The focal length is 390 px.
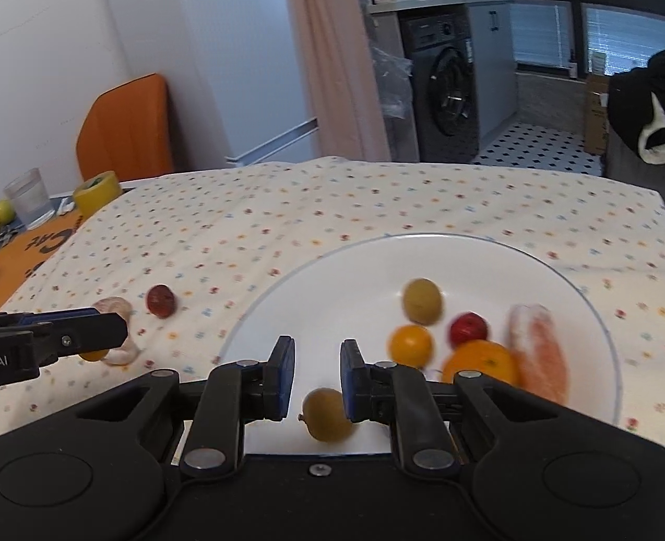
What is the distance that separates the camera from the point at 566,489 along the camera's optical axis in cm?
4.5

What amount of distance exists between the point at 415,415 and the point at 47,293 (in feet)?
1.444

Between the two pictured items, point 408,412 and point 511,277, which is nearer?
point 408,412

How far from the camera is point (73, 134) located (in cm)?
109.3

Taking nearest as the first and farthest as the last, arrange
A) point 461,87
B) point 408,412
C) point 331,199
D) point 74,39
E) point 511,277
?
1. point 408,412
2. point 511,277
3. point 331,199
4. point 74,39
5. point 461,87

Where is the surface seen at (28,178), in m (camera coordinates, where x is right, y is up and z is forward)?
(-0.577, 0.169, 0.558)

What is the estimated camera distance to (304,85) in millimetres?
1108

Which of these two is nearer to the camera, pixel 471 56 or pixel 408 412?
pixel 408 412

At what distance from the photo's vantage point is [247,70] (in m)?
0.953

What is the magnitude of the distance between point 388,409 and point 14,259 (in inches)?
26.97

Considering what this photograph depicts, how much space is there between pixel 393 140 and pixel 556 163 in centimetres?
104.3

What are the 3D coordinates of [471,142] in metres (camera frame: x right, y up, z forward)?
(0.752, 0.678, 1.919)

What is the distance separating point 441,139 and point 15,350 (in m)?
1.827

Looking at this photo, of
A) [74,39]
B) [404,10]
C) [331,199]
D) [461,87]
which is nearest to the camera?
[331,199]

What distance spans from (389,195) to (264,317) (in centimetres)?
21.5

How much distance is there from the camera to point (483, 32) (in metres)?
1.732

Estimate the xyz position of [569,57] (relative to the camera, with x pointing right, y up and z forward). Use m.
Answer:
(1.561, 1.360, 1.907)

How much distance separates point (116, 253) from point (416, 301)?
361mm

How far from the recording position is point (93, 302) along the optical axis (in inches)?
13.22

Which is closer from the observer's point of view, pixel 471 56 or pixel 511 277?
pixel 511 277

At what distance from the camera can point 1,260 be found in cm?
51.0

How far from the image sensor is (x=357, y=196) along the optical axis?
0.401 meters

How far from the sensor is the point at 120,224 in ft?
1.550
